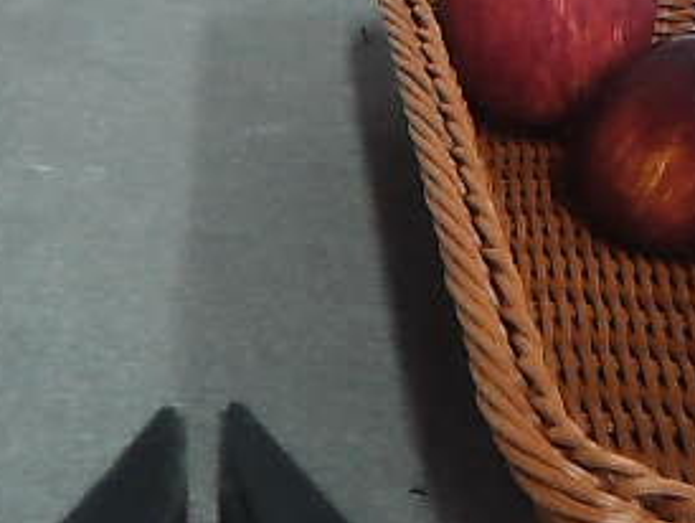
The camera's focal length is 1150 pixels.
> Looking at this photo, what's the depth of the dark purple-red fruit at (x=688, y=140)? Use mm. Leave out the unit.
330
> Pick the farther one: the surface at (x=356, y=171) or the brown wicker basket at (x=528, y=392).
surface at (x=356, y=171)
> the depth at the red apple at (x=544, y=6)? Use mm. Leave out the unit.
368
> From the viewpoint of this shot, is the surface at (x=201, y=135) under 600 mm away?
yes
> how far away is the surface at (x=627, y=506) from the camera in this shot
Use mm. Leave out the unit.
209
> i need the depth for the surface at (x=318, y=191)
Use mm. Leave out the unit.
379
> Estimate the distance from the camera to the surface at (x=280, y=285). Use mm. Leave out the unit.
337
